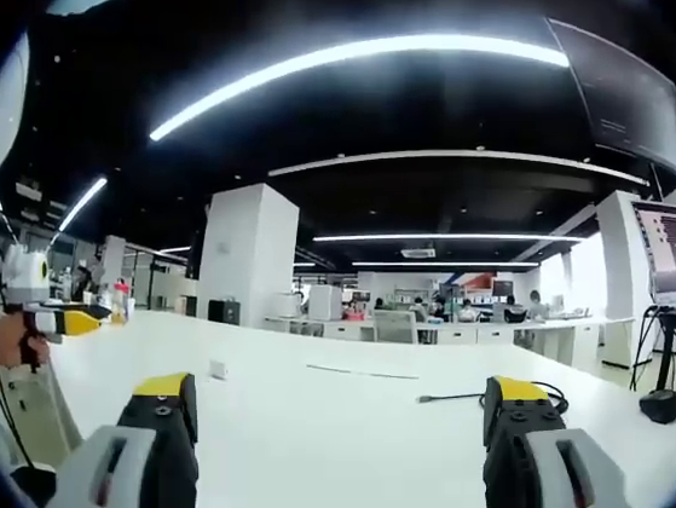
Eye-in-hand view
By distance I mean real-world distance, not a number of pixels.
1. Estimate the distance that separates point 294,167 and point 425,253. Use a full sentence.
Measured in 3D, the distance from point 294,167 to point 425,253 is 3.25 m.
2. What is the distance between the camera and point 425,253? Use a full sentence.
Point 425,253 appears at a camera distance of 5.12 m.
3. how far point 244,312 from point 336,333
Use a full sentence.
Point 244,312 and point 336,333 are 1.28 m apart.
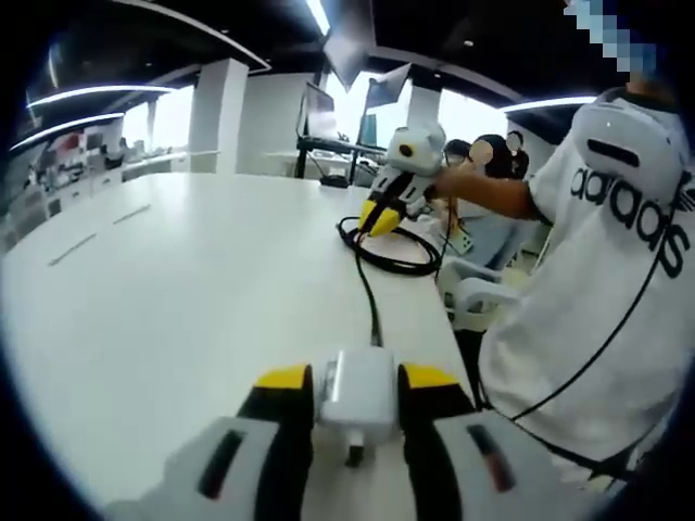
4. Estimate the distance that separates point 424,79 and point 178,148. Use a full sentence.
Measured in 3D, the distance from point 424,79 to point 178,148 is 5.48 m.
5. What is the distance between the camera and point 424,79? Use a full sentence.
Point 424,79 appears at a camera distance of 3.42 m.
6. how far point 222,161 from point 368,345
Use a full sentence.
Point 222,161 and point 368,345 are 4.58 m apart.
